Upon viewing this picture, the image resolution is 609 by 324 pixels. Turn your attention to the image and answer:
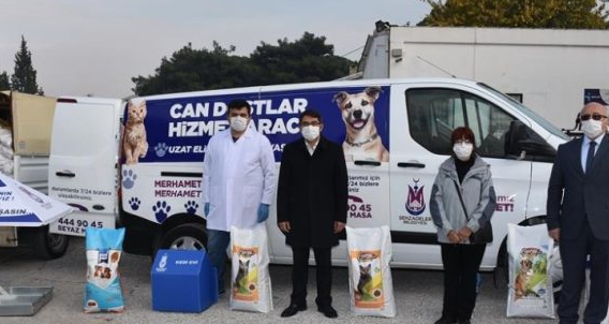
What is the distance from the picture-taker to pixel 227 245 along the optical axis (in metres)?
6.36

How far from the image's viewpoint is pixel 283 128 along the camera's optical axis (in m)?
6.41

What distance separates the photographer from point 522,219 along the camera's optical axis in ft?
19.3

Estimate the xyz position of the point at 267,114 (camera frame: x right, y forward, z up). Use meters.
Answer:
(-0.37, 6.48, 0.47)

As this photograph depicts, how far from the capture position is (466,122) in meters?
5.99

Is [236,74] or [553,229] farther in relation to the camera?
[236,74]

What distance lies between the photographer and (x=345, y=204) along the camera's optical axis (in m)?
5.72

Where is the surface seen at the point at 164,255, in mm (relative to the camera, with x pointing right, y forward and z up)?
(-1304, 6012, -874)

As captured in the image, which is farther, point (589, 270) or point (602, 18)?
point (602, 18)

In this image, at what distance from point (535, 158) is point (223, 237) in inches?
116

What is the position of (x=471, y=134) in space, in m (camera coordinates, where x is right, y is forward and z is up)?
(1.34, 5.31, 0.22)

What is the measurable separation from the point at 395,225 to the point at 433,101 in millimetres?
1208

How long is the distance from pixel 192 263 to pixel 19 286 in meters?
1.97

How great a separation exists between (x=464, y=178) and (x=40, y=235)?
17.7 ft

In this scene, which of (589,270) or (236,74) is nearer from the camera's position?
(589,270)

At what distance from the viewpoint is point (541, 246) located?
17.9 ft

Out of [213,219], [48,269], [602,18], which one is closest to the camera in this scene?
[213,219]

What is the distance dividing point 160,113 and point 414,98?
2.61 metres

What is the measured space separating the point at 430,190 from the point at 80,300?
11.5 ft

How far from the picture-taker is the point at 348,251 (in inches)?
221

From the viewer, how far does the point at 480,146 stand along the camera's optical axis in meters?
5.97

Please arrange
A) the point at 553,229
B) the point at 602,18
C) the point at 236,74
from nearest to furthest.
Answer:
1. the point at 553,229
2. the point at 602,18
3. the point at 236,74

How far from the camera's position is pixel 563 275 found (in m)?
5.20
